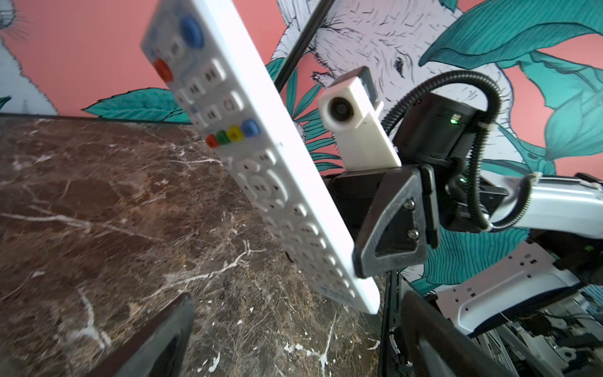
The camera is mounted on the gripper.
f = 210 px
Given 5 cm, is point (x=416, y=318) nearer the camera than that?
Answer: No.
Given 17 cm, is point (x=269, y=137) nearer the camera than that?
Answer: Yes.
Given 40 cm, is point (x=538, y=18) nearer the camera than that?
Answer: No.
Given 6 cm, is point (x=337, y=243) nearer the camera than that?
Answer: No.
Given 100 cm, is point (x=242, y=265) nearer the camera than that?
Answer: Yes.
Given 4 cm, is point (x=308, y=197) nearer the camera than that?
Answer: No.
